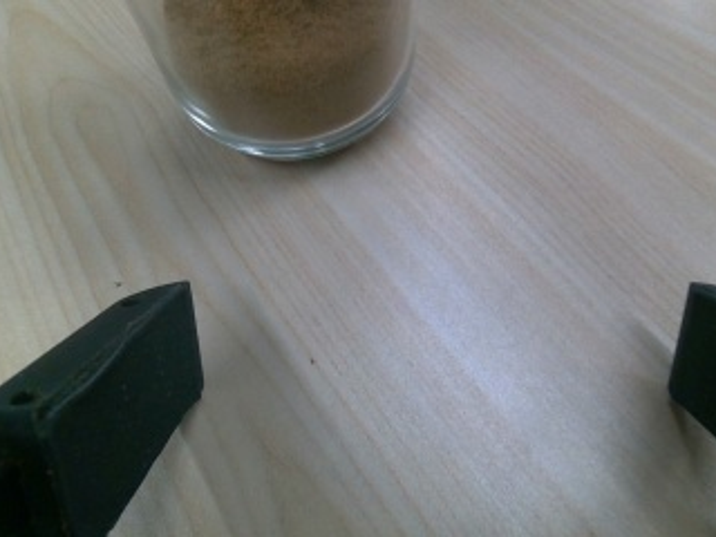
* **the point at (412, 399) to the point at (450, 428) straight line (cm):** 1.2
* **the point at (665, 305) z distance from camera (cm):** 13.3
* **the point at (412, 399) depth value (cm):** 12.4
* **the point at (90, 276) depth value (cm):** 14.6
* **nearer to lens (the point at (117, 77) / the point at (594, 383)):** point at (594, 383)
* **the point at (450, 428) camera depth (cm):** 12.1
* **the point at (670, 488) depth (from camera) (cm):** 11.1
